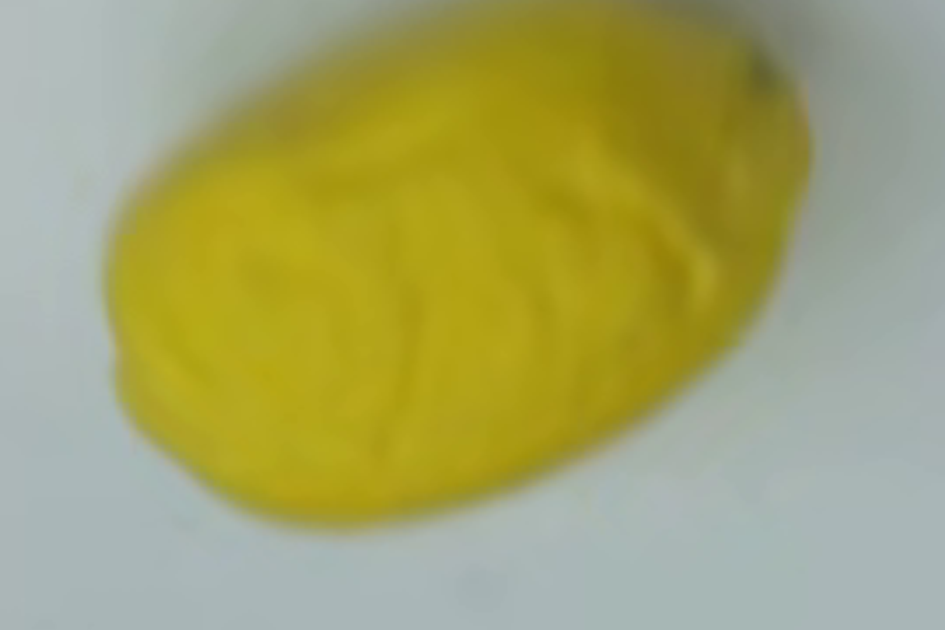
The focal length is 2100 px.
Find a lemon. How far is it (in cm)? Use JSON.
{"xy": [456, 257], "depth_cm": 21.5}
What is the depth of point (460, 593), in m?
0.29
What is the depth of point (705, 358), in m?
0.23
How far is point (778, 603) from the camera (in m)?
0.29
